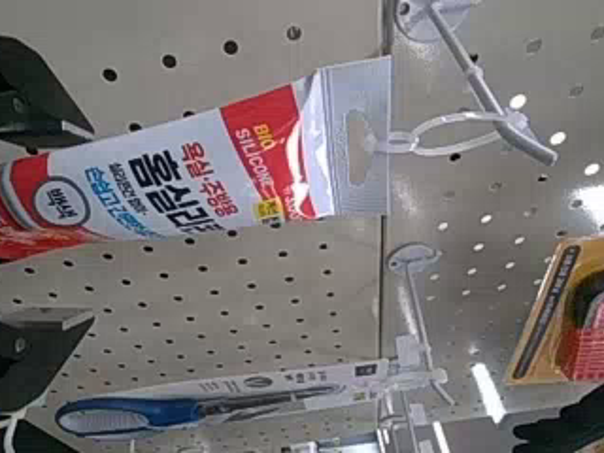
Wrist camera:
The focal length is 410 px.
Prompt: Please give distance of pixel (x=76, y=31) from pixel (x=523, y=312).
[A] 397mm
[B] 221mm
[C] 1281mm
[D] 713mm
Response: A

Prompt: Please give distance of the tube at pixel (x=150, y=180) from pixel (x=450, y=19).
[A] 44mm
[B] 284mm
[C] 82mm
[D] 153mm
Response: D

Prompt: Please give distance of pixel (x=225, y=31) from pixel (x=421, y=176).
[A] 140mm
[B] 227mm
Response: A

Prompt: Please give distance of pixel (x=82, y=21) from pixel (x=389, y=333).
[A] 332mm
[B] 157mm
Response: A

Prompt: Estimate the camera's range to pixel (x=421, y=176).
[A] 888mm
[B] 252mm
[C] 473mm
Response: B

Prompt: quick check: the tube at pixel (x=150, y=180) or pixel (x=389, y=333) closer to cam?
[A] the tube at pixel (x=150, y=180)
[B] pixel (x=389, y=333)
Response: A

